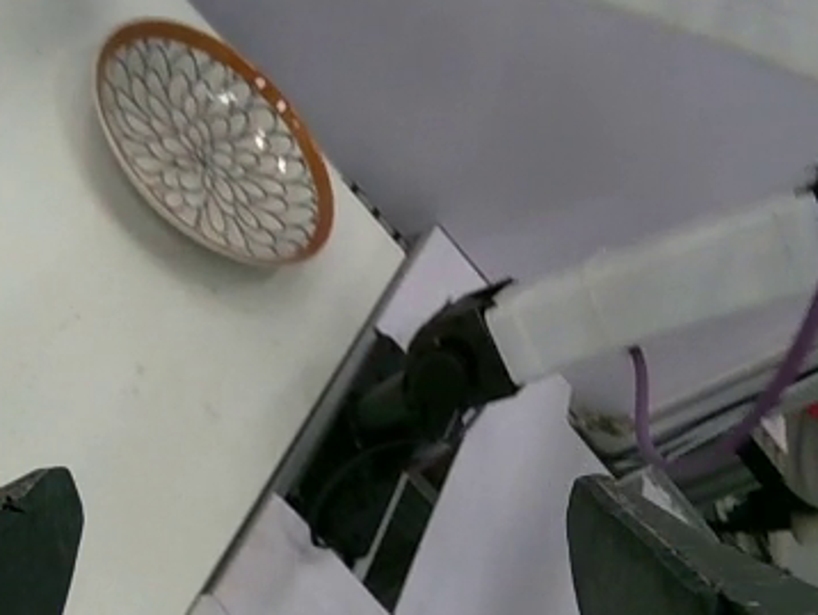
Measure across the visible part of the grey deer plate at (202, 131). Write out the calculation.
Physical size ≈ 20.2 cm
Opposite edges: (107, 41), (317, 251)
Apparent size = √((317 − 107)² + (251 − 41)²) = 297 px
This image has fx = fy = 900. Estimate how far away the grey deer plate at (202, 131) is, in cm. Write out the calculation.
Depth = focal length × physical size / apparent size = 900 × 20.2 / 297 = 61.2 cm
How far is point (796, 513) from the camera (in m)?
1.90
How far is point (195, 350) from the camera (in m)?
0.58
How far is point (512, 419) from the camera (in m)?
0.83
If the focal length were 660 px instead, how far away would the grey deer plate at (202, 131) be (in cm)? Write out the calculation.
Depth = focal length × physical size / apparent size = 660 × 20.2 / 297 = 44.9 cm
